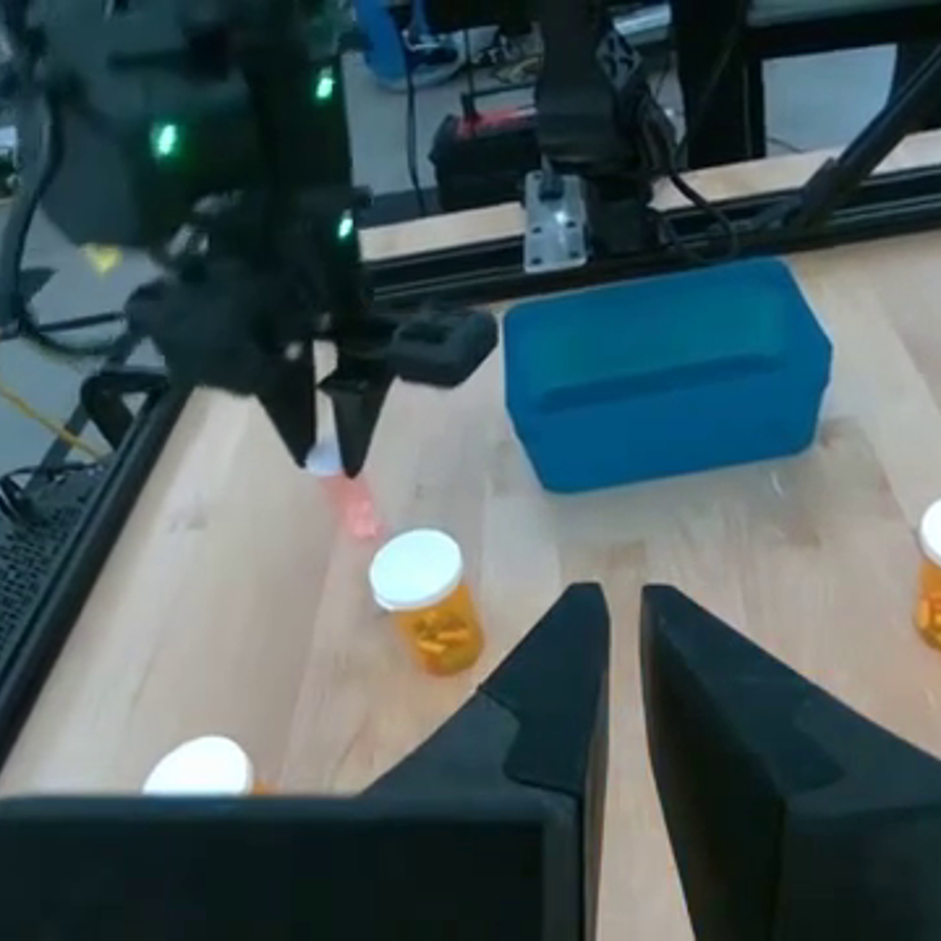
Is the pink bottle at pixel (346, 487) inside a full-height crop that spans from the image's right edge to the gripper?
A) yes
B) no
B)

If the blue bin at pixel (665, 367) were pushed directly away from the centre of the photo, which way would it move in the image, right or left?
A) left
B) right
B)

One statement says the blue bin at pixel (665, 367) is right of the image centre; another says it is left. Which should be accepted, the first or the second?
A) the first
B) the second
A)

